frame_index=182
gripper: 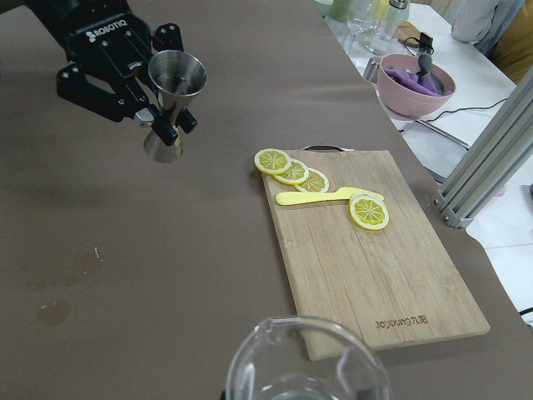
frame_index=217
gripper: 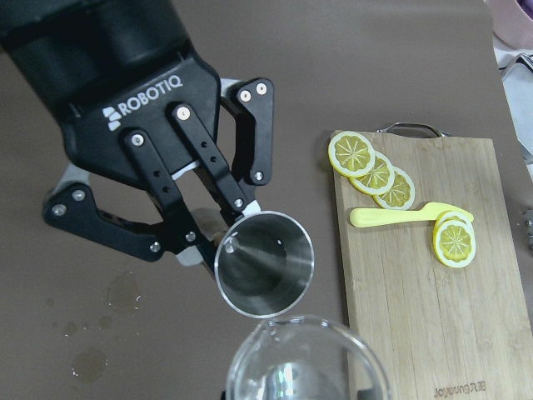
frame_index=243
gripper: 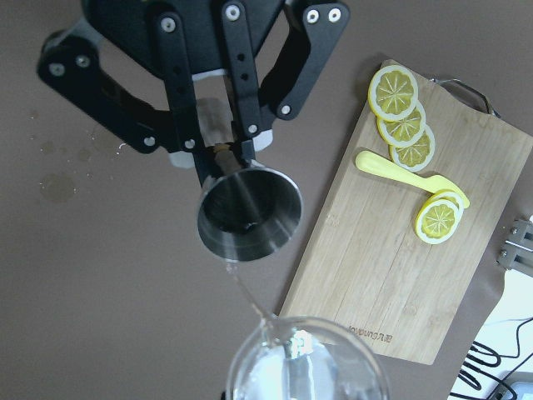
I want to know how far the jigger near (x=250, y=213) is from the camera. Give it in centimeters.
approximately 18.1 cm
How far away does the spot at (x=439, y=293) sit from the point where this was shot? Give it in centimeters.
approximately 49.8 cm
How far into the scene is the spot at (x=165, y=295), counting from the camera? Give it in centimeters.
approximately 41.3 cm
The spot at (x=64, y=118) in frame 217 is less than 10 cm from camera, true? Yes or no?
no
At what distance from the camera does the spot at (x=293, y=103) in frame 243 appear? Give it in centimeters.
approximately 18.9 cm
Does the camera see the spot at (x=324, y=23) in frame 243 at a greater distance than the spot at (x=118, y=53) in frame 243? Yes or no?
no
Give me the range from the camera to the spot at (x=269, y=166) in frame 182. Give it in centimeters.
approximately 58.7 cm
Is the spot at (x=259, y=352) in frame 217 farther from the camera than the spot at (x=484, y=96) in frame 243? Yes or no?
no
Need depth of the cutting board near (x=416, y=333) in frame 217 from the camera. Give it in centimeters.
approximately 43.0 cm
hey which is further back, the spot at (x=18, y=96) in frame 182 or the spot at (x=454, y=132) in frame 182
the spot at (x=454, y=132) in frame 182
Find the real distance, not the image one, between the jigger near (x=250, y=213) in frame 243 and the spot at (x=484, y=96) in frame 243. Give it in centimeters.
approximately 41.7 cm
